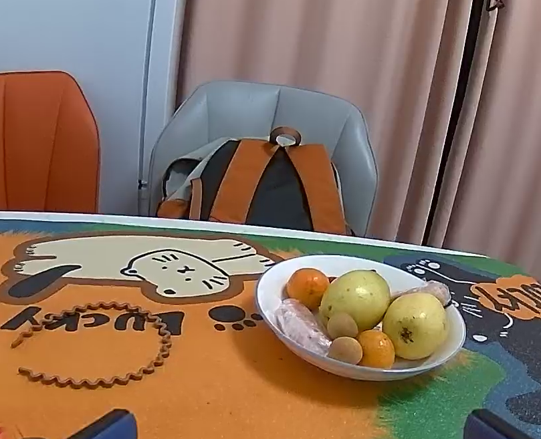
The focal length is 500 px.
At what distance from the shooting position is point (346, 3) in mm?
1567

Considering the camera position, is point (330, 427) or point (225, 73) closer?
point (330, 427)

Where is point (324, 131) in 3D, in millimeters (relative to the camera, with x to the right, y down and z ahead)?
(113, -190, 1051)

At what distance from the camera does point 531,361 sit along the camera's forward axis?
472 millimetres

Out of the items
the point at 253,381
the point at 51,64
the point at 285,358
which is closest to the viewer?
the point at 253,381

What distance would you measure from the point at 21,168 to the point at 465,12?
1473 mm

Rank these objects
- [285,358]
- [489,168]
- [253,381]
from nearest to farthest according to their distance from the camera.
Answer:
[253,381] < [285,358] < [489,168]

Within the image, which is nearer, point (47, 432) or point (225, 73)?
point (47, 432)

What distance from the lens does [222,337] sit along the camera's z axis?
0.454 m

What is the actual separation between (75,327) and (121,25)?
0.918 meters

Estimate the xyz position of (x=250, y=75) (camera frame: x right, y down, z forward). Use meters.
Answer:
(-0.072, -0.499, 1.666)

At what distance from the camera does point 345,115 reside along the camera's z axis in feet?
3.443

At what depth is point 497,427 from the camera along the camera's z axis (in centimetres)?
10.8

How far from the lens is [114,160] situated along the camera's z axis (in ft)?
4.040

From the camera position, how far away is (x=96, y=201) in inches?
44.38

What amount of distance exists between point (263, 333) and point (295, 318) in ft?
0.156

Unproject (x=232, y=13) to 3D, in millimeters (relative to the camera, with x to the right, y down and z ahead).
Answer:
(-134, -701, 1578)

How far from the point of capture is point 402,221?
1878mm

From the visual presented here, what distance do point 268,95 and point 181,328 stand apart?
29.66 inches

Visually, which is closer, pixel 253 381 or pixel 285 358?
pixel 253 381

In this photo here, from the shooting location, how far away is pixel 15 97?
1065 millimetres

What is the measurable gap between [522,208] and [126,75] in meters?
1.589

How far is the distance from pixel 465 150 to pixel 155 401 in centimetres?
165.5
